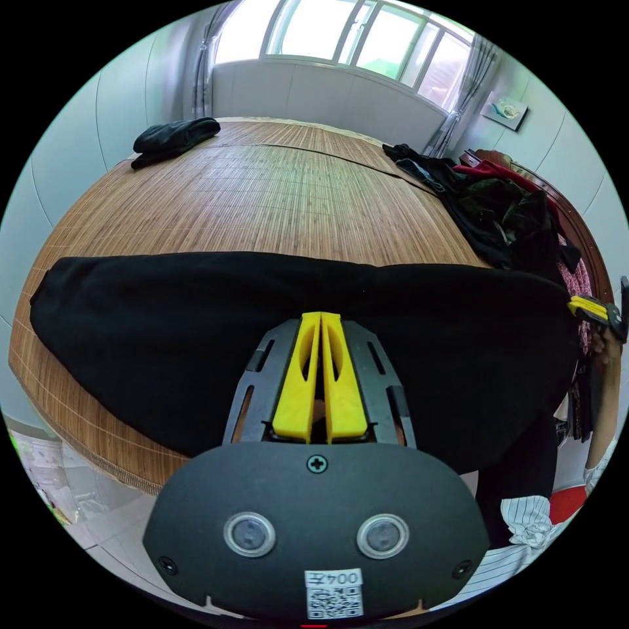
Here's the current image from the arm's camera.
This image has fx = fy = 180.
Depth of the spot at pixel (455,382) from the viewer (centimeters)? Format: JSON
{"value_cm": 15.3}
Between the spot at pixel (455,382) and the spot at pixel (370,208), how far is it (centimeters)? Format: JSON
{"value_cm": 33.3}
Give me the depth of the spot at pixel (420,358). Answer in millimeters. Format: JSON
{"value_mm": 157}
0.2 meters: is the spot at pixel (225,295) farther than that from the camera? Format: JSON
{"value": false}
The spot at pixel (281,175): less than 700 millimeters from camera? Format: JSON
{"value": true}
